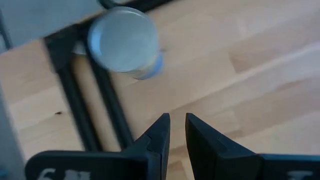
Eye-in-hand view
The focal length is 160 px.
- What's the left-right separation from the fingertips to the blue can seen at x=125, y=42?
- 4.8cm left
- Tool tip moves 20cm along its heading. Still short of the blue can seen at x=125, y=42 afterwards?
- No
